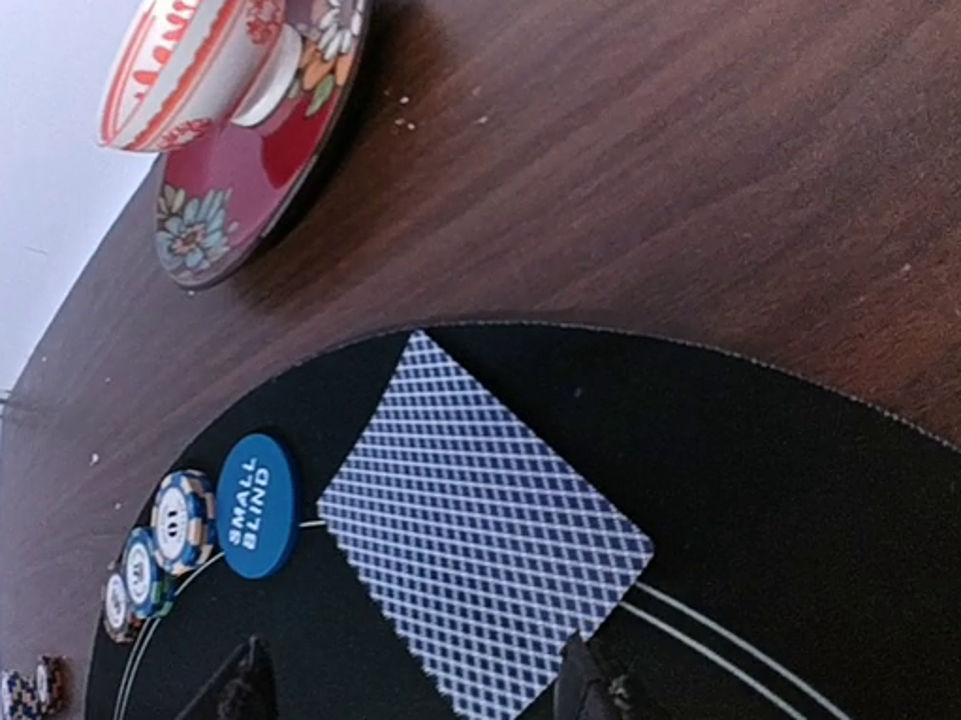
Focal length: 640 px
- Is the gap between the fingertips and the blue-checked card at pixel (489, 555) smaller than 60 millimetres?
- yes
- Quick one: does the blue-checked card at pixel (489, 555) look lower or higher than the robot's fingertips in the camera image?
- higher
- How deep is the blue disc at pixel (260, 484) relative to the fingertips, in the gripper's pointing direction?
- 10.1 centimetres
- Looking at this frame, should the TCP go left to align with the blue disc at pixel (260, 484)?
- yes
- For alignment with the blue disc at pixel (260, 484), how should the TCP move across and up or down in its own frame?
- 5.0 centimetres left, then 3.8 centimetres down
